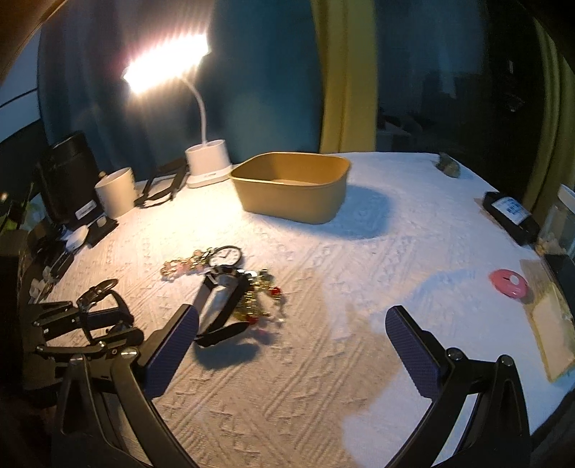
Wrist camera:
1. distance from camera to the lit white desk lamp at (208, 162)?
44.5 cm.
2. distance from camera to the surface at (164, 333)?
7.5 cm.
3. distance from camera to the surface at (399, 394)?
11.3 cm.
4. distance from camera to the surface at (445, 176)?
36.8 cm.
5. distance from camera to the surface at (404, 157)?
46.2 cm.
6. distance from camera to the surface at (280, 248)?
25.1 cm.
